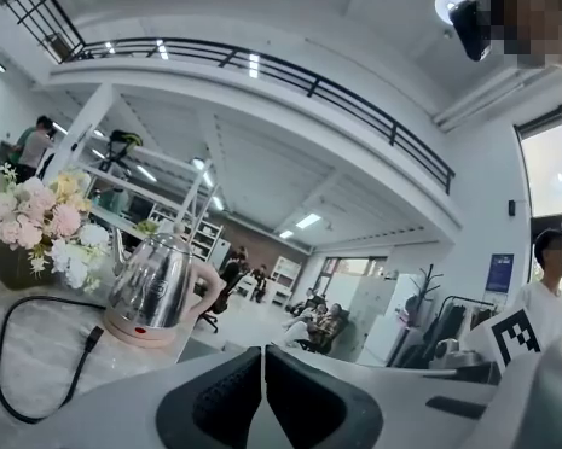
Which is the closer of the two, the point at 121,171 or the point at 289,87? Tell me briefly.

The point at 121,171.

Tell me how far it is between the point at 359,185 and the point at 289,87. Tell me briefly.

Just about 1.70m.

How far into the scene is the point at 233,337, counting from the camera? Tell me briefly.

Close to 2.31m.

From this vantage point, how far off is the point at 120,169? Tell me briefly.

Roughly 1.83m from the viewpoint.

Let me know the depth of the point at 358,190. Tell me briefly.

Around 2.84m.

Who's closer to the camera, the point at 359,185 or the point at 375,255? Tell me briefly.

The point at 359,185 is in front.

